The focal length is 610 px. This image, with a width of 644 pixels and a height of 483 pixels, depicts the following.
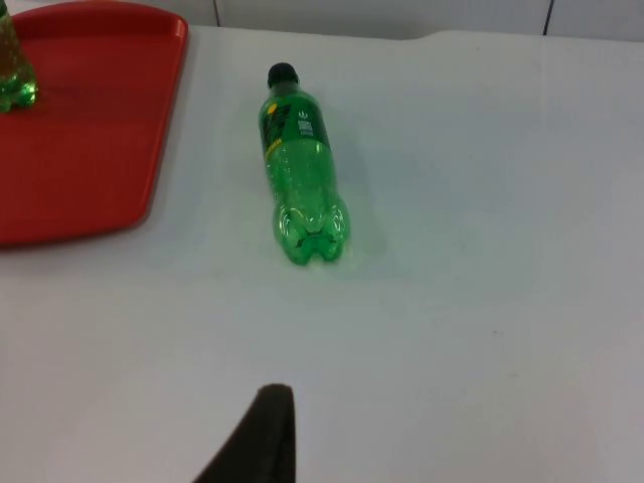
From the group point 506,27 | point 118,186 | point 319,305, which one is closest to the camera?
point 319,305

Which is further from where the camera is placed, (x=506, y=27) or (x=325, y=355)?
(x=506, y=27)

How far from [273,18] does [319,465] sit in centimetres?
56.9

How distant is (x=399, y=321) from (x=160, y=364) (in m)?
0.182

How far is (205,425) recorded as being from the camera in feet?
1.381

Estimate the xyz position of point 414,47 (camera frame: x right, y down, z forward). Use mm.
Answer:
(106, -242, 706)

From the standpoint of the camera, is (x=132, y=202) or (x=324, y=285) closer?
(x=324, y=285)

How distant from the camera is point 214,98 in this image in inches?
25.97

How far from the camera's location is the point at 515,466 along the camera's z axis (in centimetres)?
39.3

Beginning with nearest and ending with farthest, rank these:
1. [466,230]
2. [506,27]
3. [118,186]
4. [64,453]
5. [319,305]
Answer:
[64,453] → [319,305] → [466,230] → [118,186] → [506,27]

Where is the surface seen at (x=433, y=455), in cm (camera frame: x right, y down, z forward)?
(7.3, 12.7, 40.0)

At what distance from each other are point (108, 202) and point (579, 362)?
0.414 m

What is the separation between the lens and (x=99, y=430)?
0.423 meters

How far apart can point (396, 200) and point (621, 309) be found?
20.1cm

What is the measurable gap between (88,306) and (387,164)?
0.294 m

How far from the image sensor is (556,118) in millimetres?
613

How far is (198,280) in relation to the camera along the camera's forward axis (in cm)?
50.3

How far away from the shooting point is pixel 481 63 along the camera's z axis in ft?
2.229

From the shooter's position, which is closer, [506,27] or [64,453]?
[64,453]

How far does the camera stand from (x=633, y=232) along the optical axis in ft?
1.682

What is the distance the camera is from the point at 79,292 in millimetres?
501

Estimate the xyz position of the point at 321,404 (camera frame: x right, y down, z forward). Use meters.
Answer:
(0.000, 0.101, 0.427)

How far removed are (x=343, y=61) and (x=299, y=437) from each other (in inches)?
17.53
